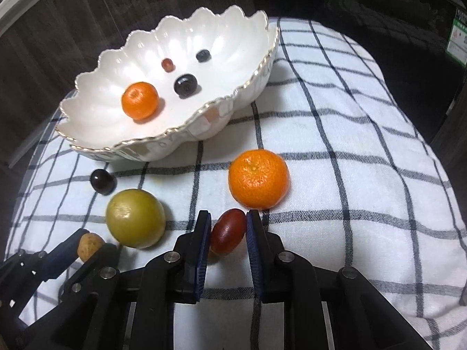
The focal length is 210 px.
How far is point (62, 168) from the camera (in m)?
0.237
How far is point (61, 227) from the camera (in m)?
0.183
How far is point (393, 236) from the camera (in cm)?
11.4
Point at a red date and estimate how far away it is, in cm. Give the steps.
Position in the image: (228, 231)
Opposite edges: (213, 254), (243, 211)
Size in pixels = sqrt((243 - 213)**2 + (254 - 211)**2) = 52 px
True size ~ 3.3 cm
Depth = focal length * true size / size in pixels = 210 * 3.3 / 52 = 13.3 cm
